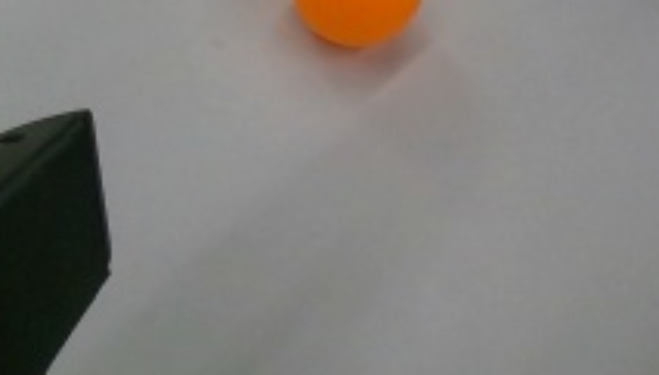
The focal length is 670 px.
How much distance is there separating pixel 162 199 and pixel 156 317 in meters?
0.030

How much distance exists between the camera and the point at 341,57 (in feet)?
0.677

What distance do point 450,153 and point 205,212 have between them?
0.073 m

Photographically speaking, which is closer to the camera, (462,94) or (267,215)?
(267,215)

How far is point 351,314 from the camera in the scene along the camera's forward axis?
0.567 ft

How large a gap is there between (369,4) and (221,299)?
88 mm

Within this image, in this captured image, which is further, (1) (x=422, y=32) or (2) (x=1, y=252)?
(1) (x=422, y=32)

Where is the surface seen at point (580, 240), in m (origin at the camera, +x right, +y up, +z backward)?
(0.072, -0.015, -0.192)

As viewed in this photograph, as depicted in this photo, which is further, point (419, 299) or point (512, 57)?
point (512, 57)

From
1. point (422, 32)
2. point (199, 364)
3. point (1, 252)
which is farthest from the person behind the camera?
point (422, 32)

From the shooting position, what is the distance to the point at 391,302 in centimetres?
17.6

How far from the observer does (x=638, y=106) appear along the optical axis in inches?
8.53

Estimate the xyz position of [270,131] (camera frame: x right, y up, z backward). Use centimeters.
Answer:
(-1.6, 1.6, -19.2)

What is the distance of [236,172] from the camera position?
0.606 feet

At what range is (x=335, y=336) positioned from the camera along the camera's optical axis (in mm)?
170

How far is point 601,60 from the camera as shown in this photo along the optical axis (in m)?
0.223

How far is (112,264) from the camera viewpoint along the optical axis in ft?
0.556

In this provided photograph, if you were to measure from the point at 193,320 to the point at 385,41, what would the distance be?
0.103 meters

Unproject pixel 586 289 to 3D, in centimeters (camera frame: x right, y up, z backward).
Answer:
(7.1, -2.8, -18.6)

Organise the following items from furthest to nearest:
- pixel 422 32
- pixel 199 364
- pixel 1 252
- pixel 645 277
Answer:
pixel 422 32
pixel 645 277
pixel 199 364
pixel 1 252

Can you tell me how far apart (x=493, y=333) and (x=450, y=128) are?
61 mm

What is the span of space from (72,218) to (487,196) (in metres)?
0.132

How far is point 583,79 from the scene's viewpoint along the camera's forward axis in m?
0.218
